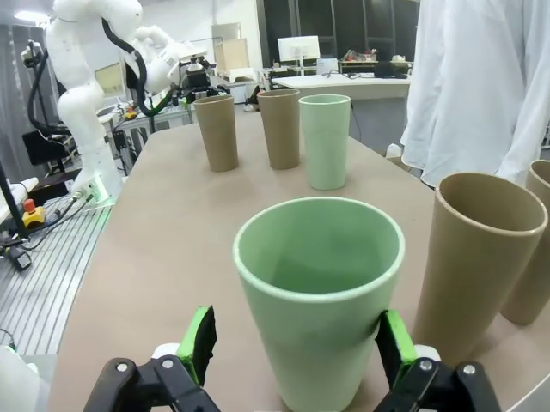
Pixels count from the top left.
distance camera to the tan cup located at (481,249):
153 mm
closer: the surface at (411,374) or the surface at (499,274):
the surface at (411,374)
the surface at (249,390) to the tan cup located at (481,249) dist:
217 mm
